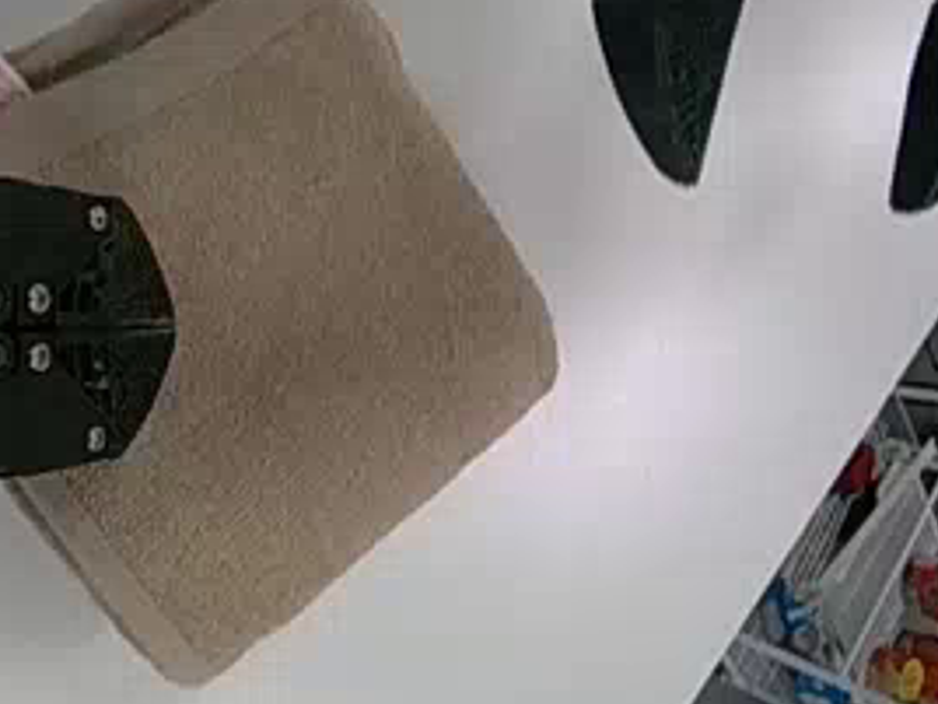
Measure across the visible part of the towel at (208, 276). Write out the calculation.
True size ≈ 16.2 cm
Edge pixels: (89, 76), (369, 545)
Size in pixels = √((369 - 89)² + (545 - 76)²) = 546 px
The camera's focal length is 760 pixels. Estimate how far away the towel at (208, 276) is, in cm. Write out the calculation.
Depth = focal length × true size / size in pixels = 760 × 16.2 / 546 = 22.5 cm
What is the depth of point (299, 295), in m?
0.228
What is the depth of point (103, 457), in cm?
17.4
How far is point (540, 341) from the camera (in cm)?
27.1
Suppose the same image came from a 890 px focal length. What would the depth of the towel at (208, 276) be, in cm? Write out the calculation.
Depth = focal length × true size / size in pixels = 890 × 16.2 / 546 = 26.4 cm
